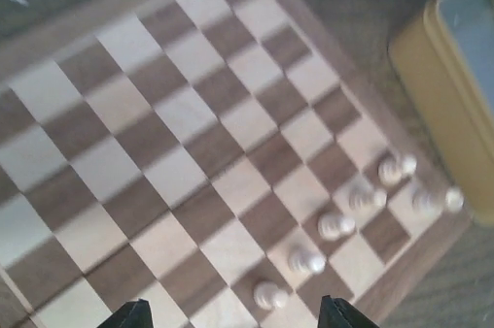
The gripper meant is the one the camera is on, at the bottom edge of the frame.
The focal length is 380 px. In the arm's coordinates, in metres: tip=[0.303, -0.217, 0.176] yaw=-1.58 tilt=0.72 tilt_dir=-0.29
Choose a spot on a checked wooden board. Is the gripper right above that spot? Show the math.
Checked wooden board: pixel (143, 151)
Where the gripper would land: (182, 299)
Gap right in the picture ≈ -0.027 m
Gap up in the picture ≈ 0.089 m
Picture right, in the arm's axes = (cos(yaw), sin(yaw)) = (cos(-1.58), sin(-1.58)) = (-0.009, -1.000)
Picture up, in the arm's axes = (-sin(yaw), cos(yaw)) = (1.000, -0.009)
Move = gap right × picture right + gap up × picture up = -0.027 × (-0.009, -1.000) + 0.089 × (1.000, -0.009) = (0.089, 0.026) m
Goal = tip + move = (0.303, -0.217) + (0.089, 0.026) = (0.392, -0.191) m
Distance to move = √(0.089² + 0.026²) = 0.093 m
Lined up (within 0.02 m)? 0.093 ≥ 0.02, so no
